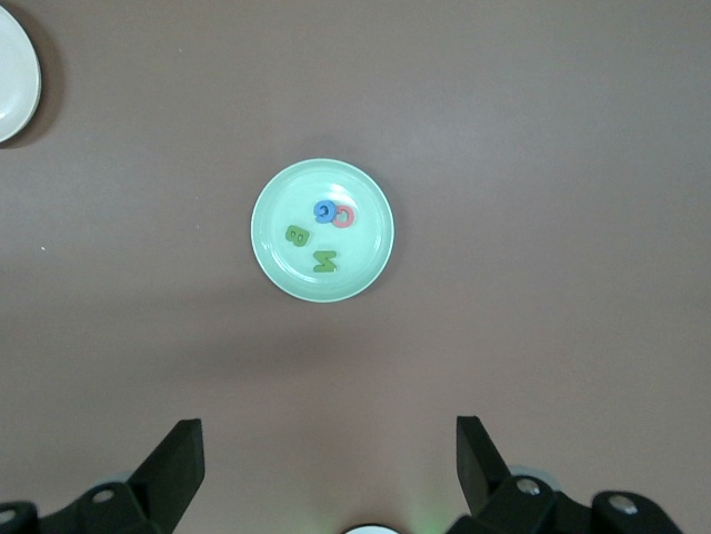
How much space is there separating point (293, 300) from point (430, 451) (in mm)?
315

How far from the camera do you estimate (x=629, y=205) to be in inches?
23.74

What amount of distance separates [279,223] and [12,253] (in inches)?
15.98

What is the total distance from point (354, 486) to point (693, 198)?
0.657 metres

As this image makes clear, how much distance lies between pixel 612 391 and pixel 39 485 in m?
0.919

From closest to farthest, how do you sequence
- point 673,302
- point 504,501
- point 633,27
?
point 504,501
point 633,27
point 673,302

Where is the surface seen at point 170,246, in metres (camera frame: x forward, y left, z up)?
(0.628, 0.275, 0.033)

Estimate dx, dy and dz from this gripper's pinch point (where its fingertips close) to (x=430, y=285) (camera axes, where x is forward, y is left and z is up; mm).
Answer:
(463, -116, 36)

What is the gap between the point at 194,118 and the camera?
60.0 centimetres

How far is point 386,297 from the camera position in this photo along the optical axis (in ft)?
2.072

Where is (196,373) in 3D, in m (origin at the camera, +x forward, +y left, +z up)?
(0.656, 0.248, -0.160)

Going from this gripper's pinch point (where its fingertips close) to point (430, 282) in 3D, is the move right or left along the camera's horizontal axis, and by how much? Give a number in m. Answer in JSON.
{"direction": "right", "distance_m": 0.116}

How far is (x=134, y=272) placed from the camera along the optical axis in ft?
2.084

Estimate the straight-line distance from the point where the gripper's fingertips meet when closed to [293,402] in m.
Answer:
0.523

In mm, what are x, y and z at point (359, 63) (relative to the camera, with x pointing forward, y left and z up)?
(584, -2, 279)

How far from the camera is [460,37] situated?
57.6 centimetres

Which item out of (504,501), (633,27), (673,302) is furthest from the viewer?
(673,302)

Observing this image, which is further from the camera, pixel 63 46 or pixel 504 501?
pixel 63 46

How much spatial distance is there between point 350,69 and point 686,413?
71.0 centimetres

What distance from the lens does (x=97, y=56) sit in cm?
59.1

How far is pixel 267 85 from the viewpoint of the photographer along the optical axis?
0.592 m

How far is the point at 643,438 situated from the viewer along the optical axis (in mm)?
655

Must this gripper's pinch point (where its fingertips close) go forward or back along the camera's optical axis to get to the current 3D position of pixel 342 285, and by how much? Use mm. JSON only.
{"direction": "forward", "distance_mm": 453}

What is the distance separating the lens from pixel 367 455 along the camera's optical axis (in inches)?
26.36

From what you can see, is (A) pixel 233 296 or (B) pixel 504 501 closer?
(B) pixel 504 501

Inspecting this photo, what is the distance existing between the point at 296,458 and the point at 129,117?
1.851 feet

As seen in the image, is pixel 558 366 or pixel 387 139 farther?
pixel 558 366
